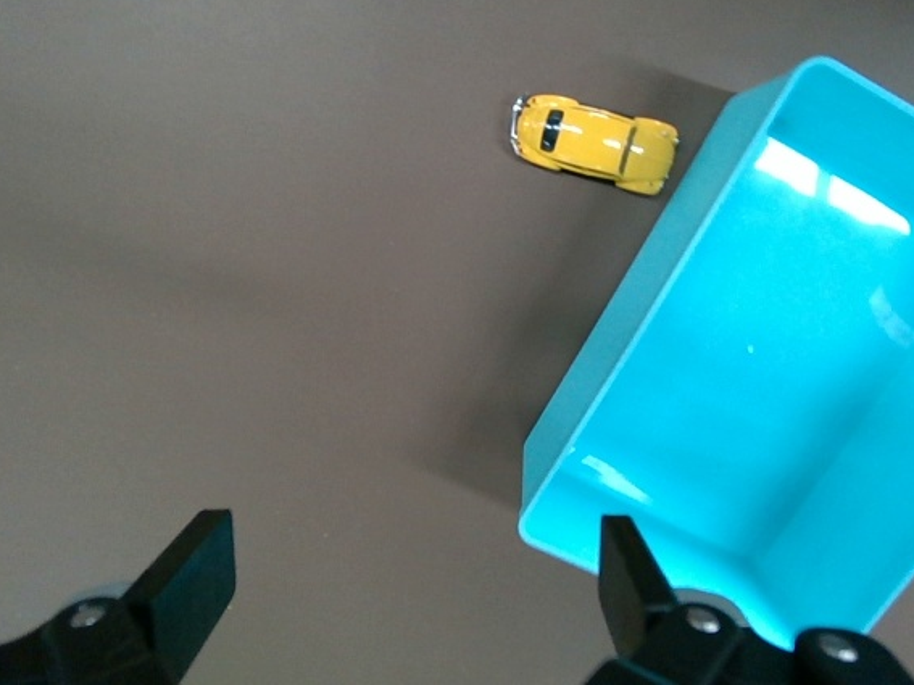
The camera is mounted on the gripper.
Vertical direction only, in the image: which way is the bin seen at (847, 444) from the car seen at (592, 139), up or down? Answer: down
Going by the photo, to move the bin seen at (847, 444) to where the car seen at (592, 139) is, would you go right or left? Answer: left
